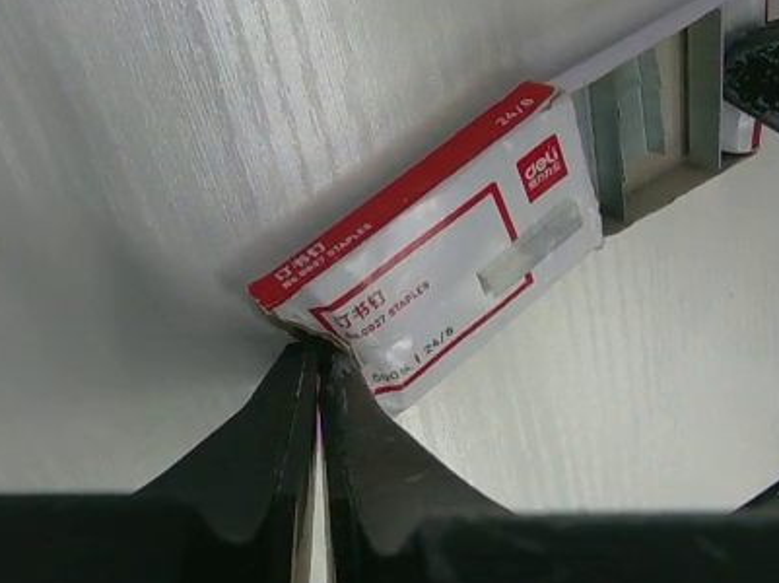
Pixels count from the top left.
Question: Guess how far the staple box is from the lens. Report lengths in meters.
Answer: 0.138

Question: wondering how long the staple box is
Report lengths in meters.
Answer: 0.059

